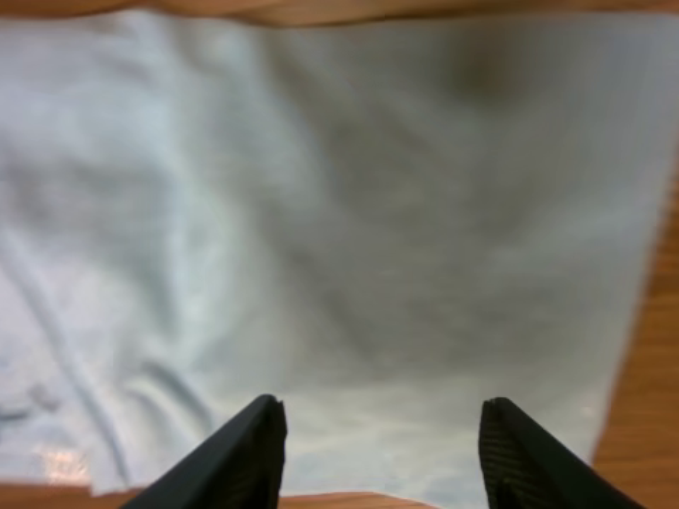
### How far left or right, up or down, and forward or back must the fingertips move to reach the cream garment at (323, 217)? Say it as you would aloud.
Left: two centimetres, up: two centimetres, forward: eight centimetres.

